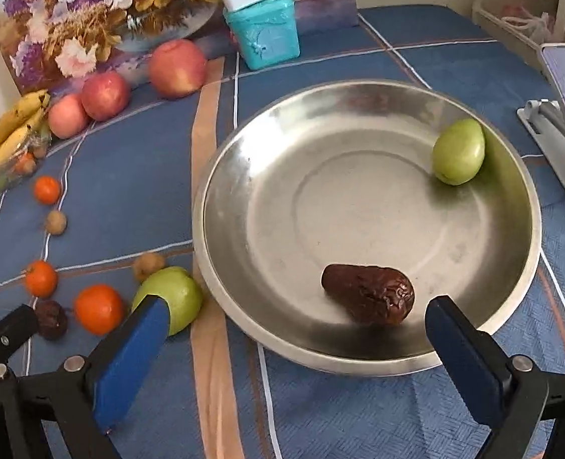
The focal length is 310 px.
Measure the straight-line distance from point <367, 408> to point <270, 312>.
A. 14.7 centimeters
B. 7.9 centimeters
B. 7.9 centimeters
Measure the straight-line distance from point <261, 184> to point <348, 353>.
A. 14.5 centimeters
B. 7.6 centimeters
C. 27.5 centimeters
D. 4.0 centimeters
A. 14.5 centimeters
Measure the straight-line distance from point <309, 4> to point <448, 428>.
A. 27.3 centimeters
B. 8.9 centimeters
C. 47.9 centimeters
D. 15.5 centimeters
C. 47.9 centimeters
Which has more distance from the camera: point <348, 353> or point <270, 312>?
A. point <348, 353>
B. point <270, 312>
B. point <270, 312>
